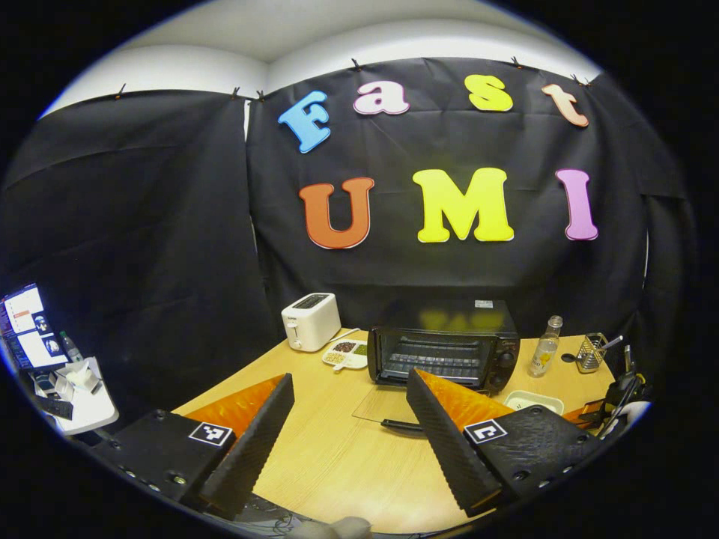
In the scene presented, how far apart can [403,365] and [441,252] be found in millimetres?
434

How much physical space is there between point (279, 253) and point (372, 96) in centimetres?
82.2

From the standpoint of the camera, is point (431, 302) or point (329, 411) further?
point (431, 302)

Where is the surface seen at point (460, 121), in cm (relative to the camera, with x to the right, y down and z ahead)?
(36.5, -59.9, 64.0)

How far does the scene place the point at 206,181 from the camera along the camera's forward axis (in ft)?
2.36

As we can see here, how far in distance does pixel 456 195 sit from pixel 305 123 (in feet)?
2.22

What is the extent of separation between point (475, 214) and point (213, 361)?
114.4cm

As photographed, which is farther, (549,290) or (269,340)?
(269,340)

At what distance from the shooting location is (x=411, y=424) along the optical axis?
0.35 meters

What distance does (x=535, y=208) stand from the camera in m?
0.61

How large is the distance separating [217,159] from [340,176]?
512mm

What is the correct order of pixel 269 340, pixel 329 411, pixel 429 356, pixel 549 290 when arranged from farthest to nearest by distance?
pixel 269 340
pixel 549 290
pixel 429 356
pixel 329 411

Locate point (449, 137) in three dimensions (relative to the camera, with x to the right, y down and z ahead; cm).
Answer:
(31.7, -52.3, 67.2)

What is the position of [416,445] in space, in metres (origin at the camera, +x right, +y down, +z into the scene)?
(0.109, 0.364, 0.313)

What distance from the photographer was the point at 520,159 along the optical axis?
0.60 meters

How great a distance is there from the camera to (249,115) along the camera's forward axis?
81.6 cm

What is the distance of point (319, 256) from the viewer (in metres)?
0.90

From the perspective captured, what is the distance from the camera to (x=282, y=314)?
0.66m

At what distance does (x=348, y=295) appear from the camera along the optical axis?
885mm

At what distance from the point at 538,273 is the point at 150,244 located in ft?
4.34

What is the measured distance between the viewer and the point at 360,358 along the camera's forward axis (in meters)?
0.61

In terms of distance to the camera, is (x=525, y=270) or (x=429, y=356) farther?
(x=525, y=270)

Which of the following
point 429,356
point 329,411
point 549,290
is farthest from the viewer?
point 549,290
